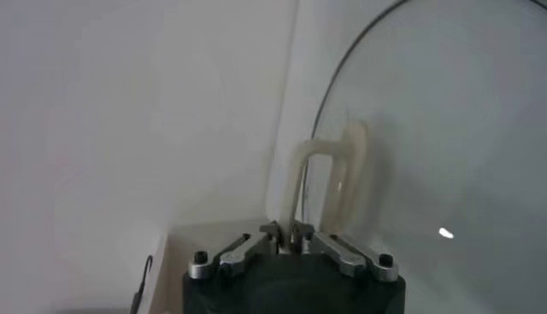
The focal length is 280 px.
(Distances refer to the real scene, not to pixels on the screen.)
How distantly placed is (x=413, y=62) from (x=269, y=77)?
338 mm

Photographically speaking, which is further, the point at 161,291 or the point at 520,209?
the point at 161,291

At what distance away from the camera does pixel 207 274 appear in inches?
5.60

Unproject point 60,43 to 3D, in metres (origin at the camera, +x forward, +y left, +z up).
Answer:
(0.415, 0.321, 0.171)

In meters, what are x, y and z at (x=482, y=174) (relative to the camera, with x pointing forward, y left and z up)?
(0.124, -0.092, -0.007)

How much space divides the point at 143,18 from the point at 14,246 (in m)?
0.478

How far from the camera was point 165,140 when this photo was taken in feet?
1.626

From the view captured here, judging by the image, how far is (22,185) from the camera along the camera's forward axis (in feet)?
1.573

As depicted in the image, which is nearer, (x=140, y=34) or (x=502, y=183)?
(x=502, y=183)

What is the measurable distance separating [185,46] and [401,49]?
0.363 metres

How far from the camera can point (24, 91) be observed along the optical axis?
42.9 centimetres

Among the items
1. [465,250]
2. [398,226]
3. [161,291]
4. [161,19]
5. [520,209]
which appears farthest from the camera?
[161,291]

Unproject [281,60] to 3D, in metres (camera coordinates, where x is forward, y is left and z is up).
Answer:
(0.479, -0.012, 0.167)

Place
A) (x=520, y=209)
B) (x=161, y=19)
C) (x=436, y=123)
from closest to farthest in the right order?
(x=520, y=209)
(x=436, y=123)
(x=161, y=19)

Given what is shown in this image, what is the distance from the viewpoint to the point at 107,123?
18.44 inches

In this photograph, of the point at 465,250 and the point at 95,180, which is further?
the point at 95,180

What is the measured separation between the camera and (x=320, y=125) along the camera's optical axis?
307mm

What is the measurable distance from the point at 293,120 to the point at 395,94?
244mm

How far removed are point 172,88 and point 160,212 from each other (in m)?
0.241

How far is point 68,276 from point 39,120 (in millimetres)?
323

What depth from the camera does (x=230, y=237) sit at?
591 millimetres

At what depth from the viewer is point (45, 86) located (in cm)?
43.2

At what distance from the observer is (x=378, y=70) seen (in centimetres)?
20.9
